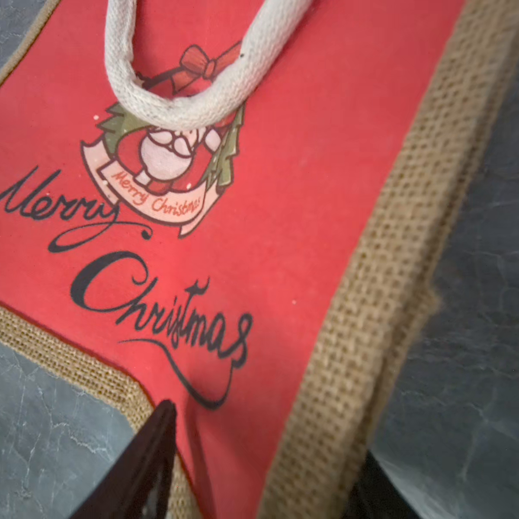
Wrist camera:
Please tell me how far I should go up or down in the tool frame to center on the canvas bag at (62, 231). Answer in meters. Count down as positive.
-0.033

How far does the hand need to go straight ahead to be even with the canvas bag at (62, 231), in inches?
2.7

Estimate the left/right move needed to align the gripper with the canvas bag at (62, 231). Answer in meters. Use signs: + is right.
-0.088

